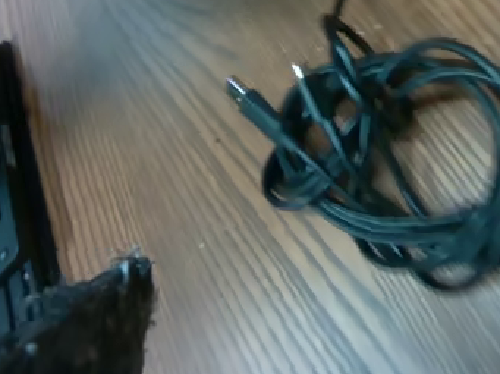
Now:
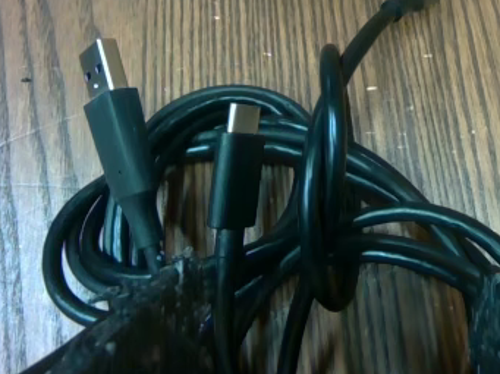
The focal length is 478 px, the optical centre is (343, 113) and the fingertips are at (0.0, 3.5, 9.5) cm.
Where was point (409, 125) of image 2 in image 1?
[409, 32]
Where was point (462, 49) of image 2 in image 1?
out of view
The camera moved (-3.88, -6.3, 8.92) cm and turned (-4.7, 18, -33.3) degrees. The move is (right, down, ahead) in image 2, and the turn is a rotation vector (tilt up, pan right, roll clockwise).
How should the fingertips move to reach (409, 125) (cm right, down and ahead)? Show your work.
In image 1: (409, 32)
Lens distortion: small
With the camera's turn undone = (409, 32) rotated by (4.7, -18, 33.3) degrees = (311, 1)
Shift in y = 1 - 125 = -124 px
Pixels from centre = 1 - 113 = -112 px
Depth = (focal length * move down - pixels from centre * move ahead) / shift = (478 * (-6.3) - (-112) * 8.92) / (-124) = (-3011.4 - (-999.04)) / (-124) = -2012.36 / (-124) = 16.2 cm
Right of the camera = (x - centre x) * depth / focal length = (409 - 343) * 16.2 / 478 = 2.2 cm
Down from the camera = (y - centre y) * depth / focal length = (125 - 113) * 16.2 / 478 = 0.4 cm
From the fingertips = (right, down, depth) - fingertips = (2.2, 0.4, 16.2) - (0.0, 3.5, 9.5) = (2.2, -3.1, 6.7) cm
Is that point where the fingertips would close? no
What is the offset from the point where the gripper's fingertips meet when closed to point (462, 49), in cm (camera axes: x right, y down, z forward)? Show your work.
In image 1: out of view, so can't triangulate
Depth ~ 16.5 cm
Right of the camera = (x - centre x) * depth / focal length = (462 - 343) * 16.5 / 478 = 4.1 cm
Down from the camera = (y - centre y) * depth / focal length = (49 - 113) * 16.5 / 478 = -2.2 cm
From the fingertips = (right, down, depth) - fingertips = (4.1, -2.2, 16.5) - (0.0, 3.5, 9.5) = (4.1, -5.7, 7.0) cm
Is that point where the fingertips would close? no
